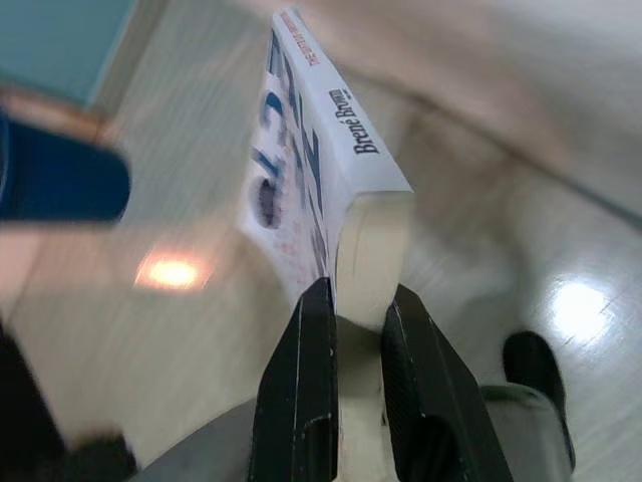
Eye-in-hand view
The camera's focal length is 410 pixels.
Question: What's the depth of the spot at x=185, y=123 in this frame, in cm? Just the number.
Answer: 95.4

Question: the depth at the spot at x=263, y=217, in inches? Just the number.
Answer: 9.6

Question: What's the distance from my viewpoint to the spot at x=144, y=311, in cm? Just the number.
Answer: 100.9

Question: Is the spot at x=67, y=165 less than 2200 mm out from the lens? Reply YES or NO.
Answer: YES

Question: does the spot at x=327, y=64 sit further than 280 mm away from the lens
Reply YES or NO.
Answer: NO

